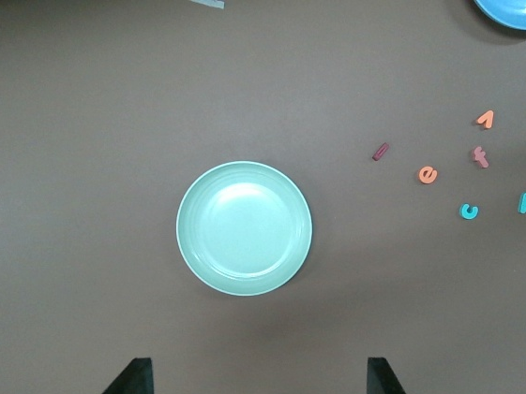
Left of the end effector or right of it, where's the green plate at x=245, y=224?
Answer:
Left.
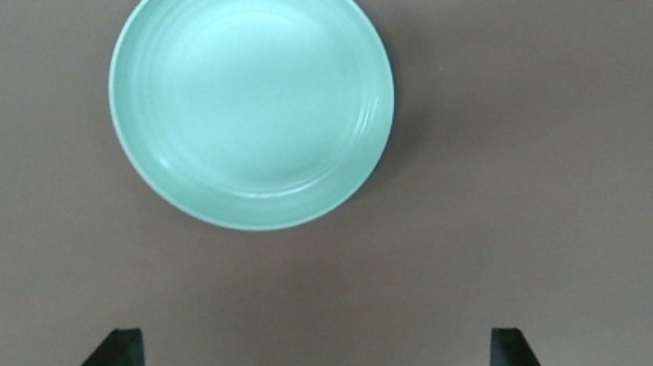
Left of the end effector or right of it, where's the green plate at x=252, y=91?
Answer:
Left.
